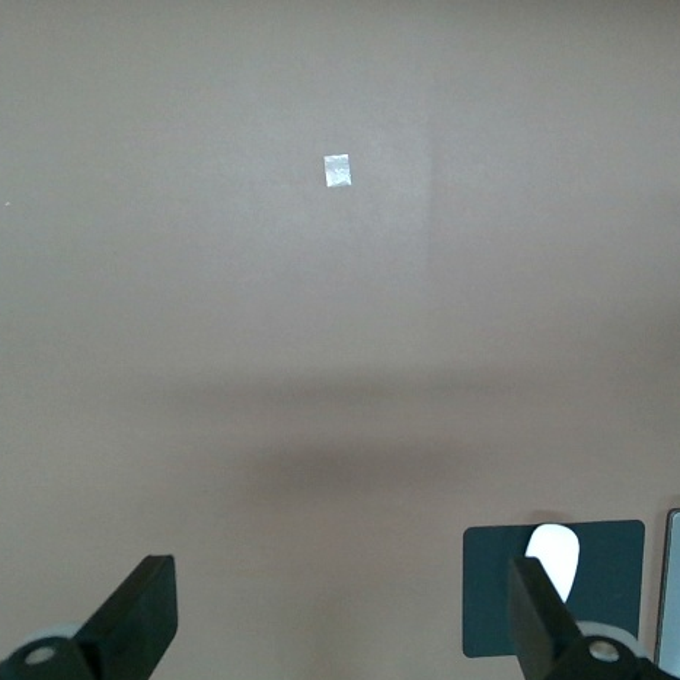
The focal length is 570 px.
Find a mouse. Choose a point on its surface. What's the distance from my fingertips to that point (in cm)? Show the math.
Where the fingertips would meet: at (343, 569), depth ≈ 16.4 cm
Mouse: at (552, 554), depth ≈ 61.9 cm
Ahead = object depth - fingertip depth = 61.9 - 16.4 = 45.5 cm
Right of the fingertips ≈ 20.2 cm
Down from the fingertips ≈ 15.6 cm
Total distance = √(ahead² + right² + down²) = √(45.5² + 20.2² + 15.6²) = 52.2 cm
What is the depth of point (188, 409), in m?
0.590
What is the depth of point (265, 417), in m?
0.595
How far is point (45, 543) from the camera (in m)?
0.608
